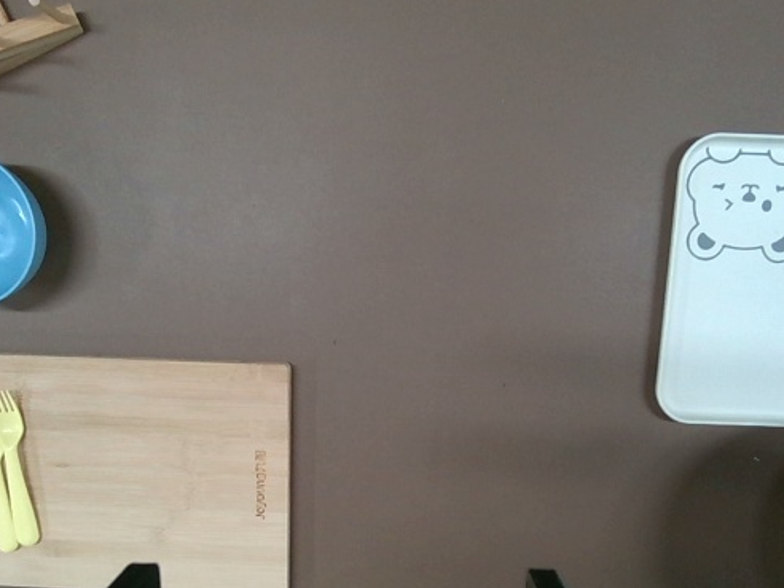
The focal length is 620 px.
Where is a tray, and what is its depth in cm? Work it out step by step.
Position in the image: (776, 300)
Opposite edges: (771, 424), (780, 135)
Apparent span = √((780 - 771)² + (424 - 135)²) = 289 px
True span ≈ 26.8 cm
Distance = focal length · true span / apparent span = 620 · 26.8 / 289 = 57.5 cm
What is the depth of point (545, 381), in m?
0.594
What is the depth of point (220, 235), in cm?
57.7
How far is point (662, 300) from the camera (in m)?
0.580
